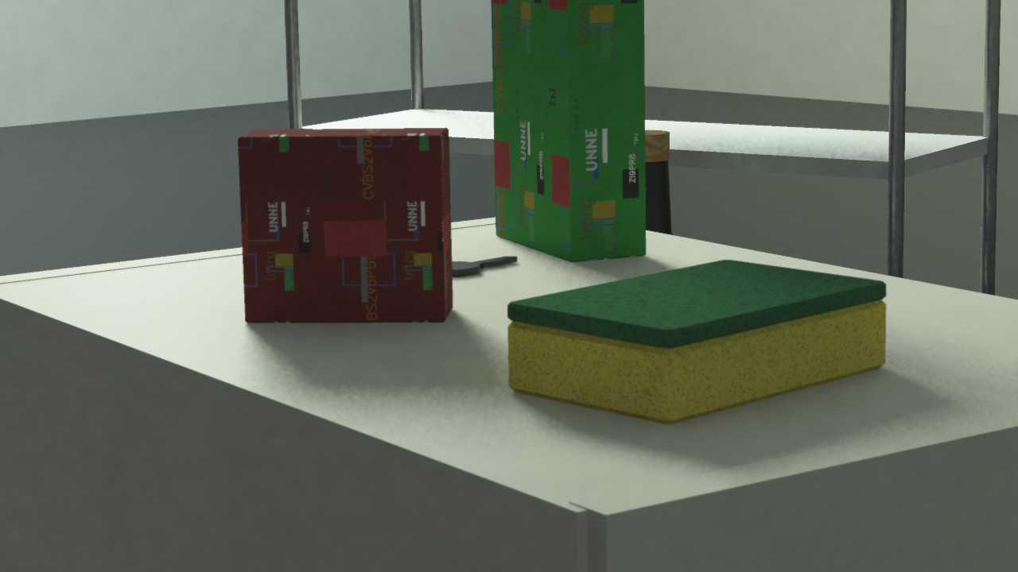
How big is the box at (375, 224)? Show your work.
True span ≈ 8.2 cm
Edge pixels: (241, 226), (450, 224)
Span in the image = √((450 − 241)² + (226 − 224)²) = 209 px
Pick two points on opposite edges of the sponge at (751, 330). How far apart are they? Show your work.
True span ≈ 13.3 cm
Edge pixels: (509, 378), (885, 304)
Span in the image = √((885 − 509)² + (378 − 304)²) = 383 px
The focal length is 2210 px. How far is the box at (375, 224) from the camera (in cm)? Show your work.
Distance from the camera = focal length × true span ÷ span in the image = 2210 × 8.2 ÷ 209 = 86.7 cm
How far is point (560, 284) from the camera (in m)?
0.941
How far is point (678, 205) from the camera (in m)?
3.182
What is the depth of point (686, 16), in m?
4.953
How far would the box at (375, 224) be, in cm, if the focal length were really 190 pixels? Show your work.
Distance from the camera = focal length × true span ÷ span in the image = 190 × 8.2 ÷ 209 = 7.5 cm
